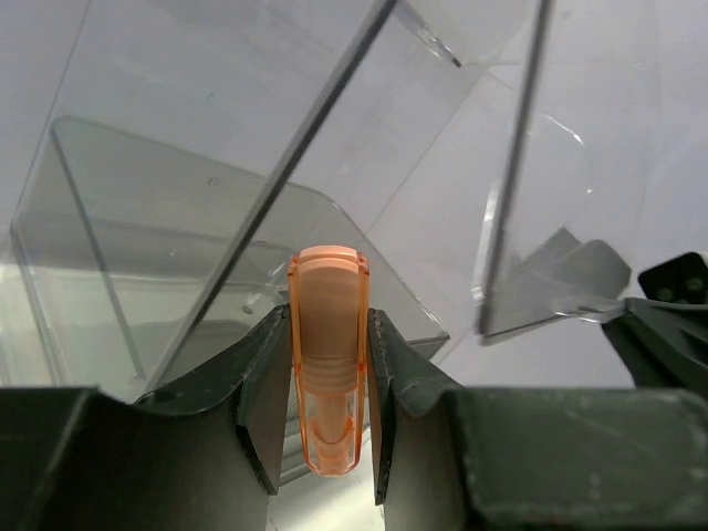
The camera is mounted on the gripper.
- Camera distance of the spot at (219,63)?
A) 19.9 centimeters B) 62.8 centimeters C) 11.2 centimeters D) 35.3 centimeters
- D) 35.3 centimeters
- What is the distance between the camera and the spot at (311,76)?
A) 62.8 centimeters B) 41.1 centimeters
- B) 41.1 centimeters
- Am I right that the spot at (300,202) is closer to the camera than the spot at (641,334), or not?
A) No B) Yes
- A) No
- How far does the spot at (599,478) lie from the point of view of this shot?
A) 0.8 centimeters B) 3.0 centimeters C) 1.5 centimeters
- B) 3.0 centimeters
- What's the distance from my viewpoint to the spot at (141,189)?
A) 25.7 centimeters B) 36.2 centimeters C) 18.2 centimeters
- B) 36.2 centimeters
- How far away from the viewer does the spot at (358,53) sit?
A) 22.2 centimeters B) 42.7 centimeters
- B) 42.7 centimeters
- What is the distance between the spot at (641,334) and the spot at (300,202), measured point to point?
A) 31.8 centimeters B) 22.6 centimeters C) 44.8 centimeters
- A) 31.8 centimeters
